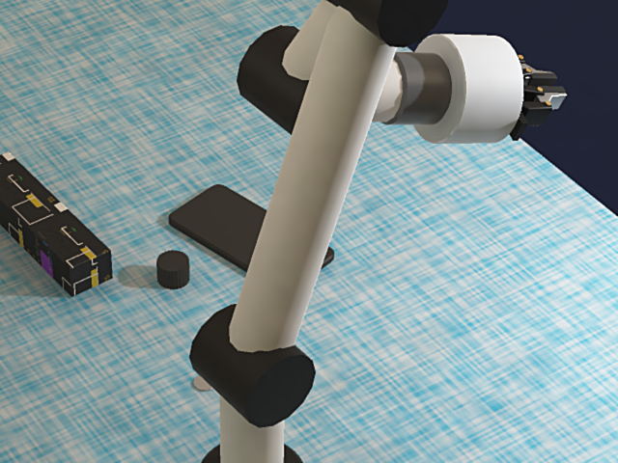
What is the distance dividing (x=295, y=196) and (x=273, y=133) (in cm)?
56.5

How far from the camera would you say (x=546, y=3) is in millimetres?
3456

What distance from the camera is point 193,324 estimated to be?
5.462 ft

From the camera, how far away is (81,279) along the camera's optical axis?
168.3 centimetres

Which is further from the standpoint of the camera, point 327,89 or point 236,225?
point 236,225

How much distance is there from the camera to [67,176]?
1.822 meters

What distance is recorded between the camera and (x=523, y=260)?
1.740 m

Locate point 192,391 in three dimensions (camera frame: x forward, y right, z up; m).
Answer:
(1.601, -0.099, -0.136)

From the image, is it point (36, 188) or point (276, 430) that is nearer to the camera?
point (276, 430)

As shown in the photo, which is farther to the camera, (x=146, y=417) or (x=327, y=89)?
(x=146, y=417)

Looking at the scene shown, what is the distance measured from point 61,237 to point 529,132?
1580mm

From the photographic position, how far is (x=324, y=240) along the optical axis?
4.411ft

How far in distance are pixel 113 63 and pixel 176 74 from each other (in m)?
0.069

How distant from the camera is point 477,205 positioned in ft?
5.906

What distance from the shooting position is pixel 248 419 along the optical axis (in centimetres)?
138.1

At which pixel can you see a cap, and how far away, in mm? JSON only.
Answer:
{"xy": [173, 269], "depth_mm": 1688}

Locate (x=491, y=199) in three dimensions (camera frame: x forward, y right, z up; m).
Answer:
(1.808, 0.175, 0.031)

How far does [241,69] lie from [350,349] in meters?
0.369
